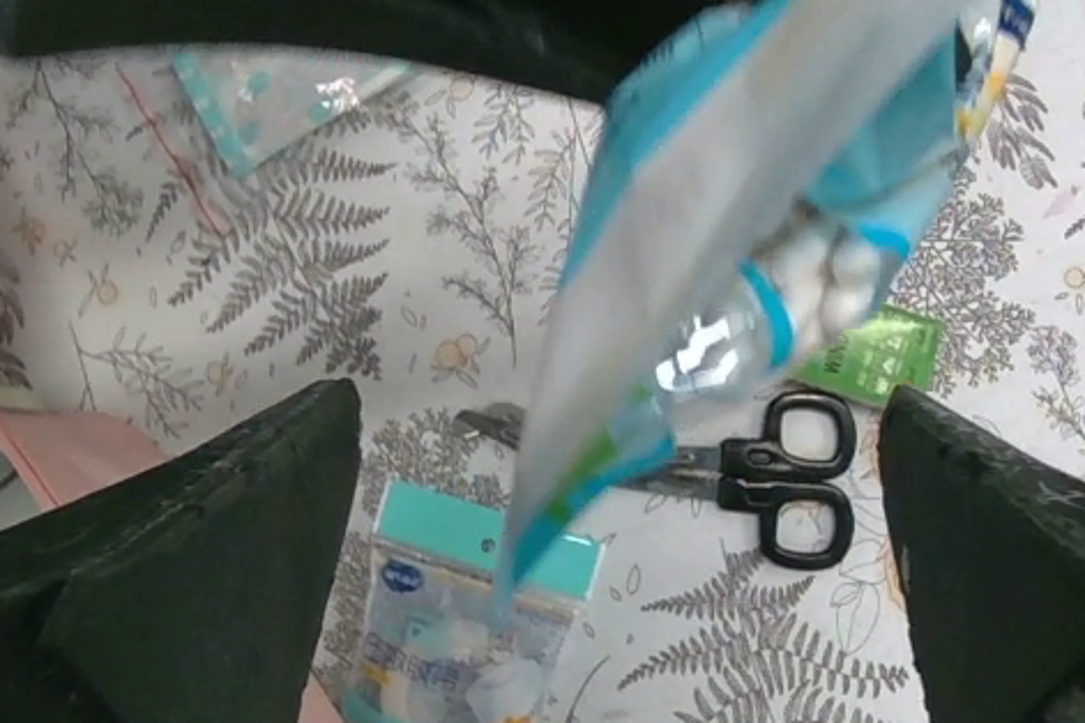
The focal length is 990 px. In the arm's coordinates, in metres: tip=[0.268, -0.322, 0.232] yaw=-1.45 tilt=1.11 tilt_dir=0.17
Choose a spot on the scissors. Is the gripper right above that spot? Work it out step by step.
Scissors: at (747, 475)
Where the gripper would land: (612, 409)
Gap right in the image ≈ 0.026 m
Gap up in the image ≈ -0.001 m
Image right, in the arm's axes = (cos(yaw), sin(yaw)) = (cos(-1.45), sin(-1.45)) = (0.121, -0.993)
Image up, in the arm's axes = (-sin(yaw), cos(yaw)) = (0.993, 0.121)
Move = gap right × image right + gap up × image up = 0.026 × (0.121, -0.993) + (-0.001) × (0.993, 0.121) = (0.002, -0.026) m
New position = tip + move = (0.268, -0.322) + (0.002, -0.026) = (0.270, -0.348) m
Distance to move = √(0.002² + (-0.026)²) = 0.026 m
Lined up (within 0.02 m)? 0.026 ≥ 0.02, so no
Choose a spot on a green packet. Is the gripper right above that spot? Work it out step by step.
Green packet: at (876, 360)
Where the gripper would land: (612, 409)
Gap right in the image ≈ 0.071 m
Gap up in the image ≈ 0.037 m
Image right, in the arm's axes = (cos(yaw), sin(yaw)) = (cos(-1.45), sin(-1.45)) = (0.121, -0.993)
Image up, in the arm's axes = (-sin(yaw), cos(yaw)) = (0.993, 0.121)
Move = gap right × image right + gap up × image up = 0.071 × (0.121, -0.993) + 0.037 × (0.993, 0.121) = (0.045, -0.066) m
New position = tip + move = (0.268, -0.322) + (0.045, -0.066) = (0.313, -0.388) m
Distance to move = √(0.045² + (-0.066)²) = 0.080 m
Lined up (within 0.02 m)? 0.080 ≥ 0.02, so no
